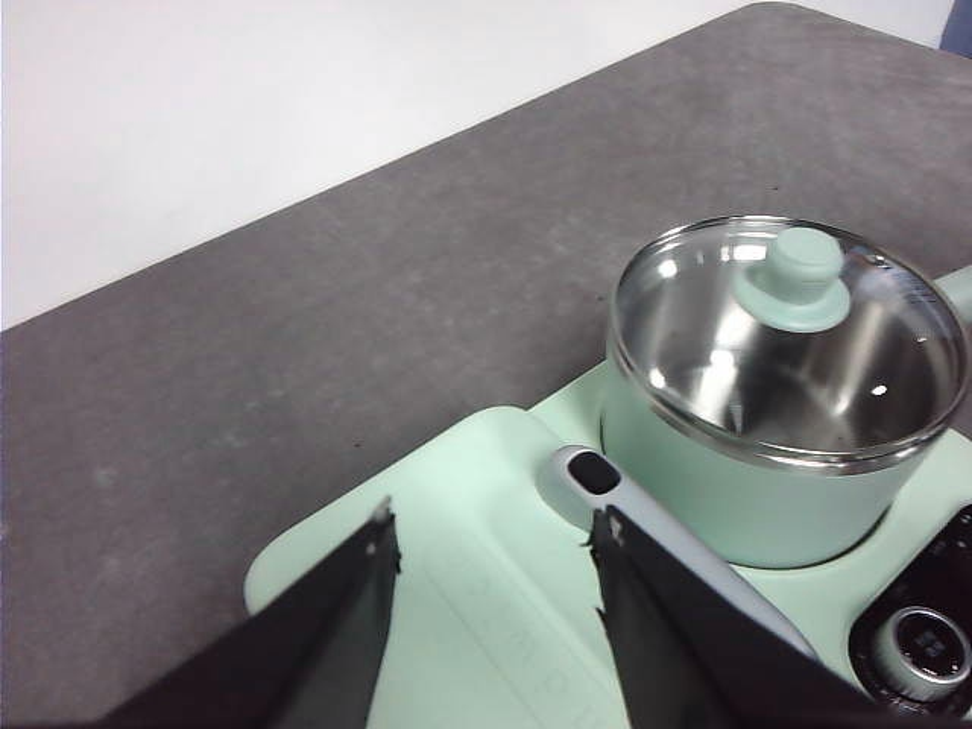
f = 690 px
the lid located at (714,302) camera depth (centimeters) = 35.4
claw tip to the knob located at (922,653) distance (centimeters) = 24.8
sideways move to the lid (centimeters; use signs: + is right) = 11.1
